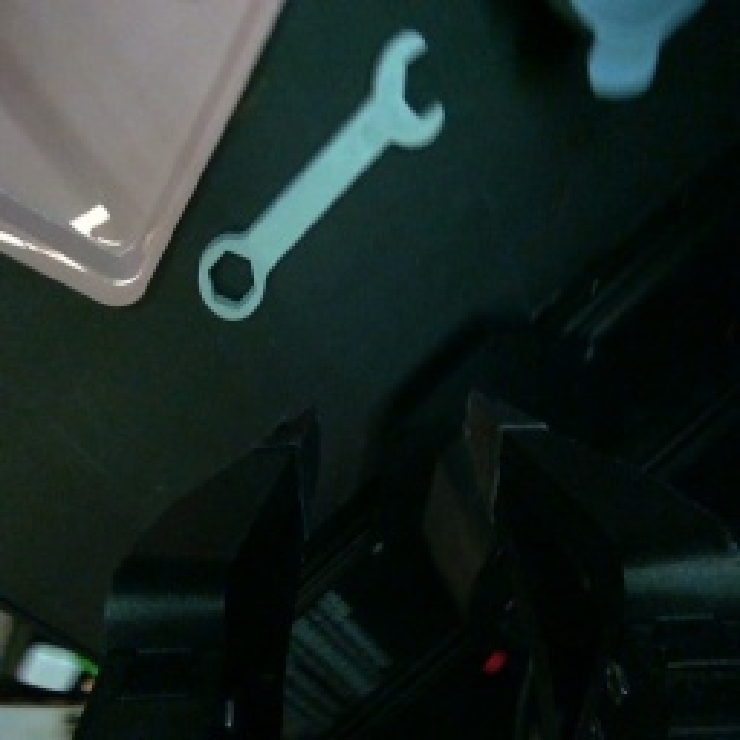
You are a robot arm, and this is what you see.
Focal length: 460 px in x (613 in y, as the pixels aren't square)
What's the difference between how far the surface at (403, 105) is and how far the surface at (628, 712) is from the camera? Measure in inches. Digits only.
6.5

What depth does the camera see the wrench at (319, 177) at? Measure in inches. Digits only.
9.4

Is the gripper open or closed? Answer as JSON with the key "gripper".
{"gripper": "open"}

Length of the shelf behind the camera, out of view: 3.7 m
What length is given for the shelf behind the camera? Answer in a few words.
3.7 m

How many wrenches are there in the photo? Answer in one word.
One

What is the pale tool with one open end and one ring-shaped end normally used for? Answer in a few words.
Turning nuts and bolts

